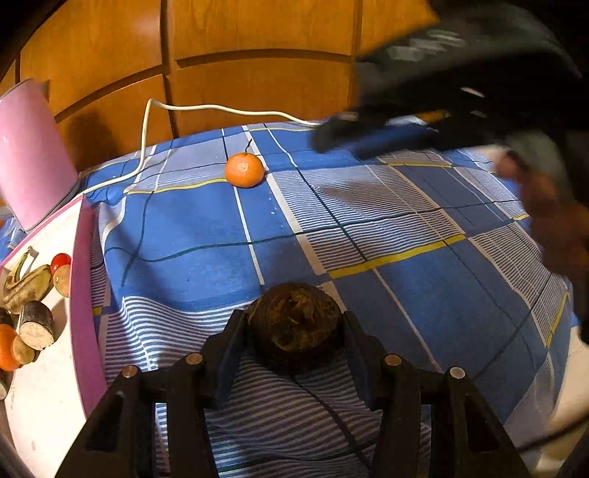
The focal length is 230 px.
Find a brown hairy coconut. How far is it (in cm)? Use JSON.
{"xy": [293, 322], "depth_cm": 9.9}
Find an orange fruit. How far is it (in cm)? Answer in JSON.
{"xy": [244, 168], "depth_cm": 20.8}
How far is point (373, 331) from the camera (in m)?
0.119
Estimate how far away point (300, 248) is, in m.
0.165
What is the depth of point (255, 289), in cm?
13.8
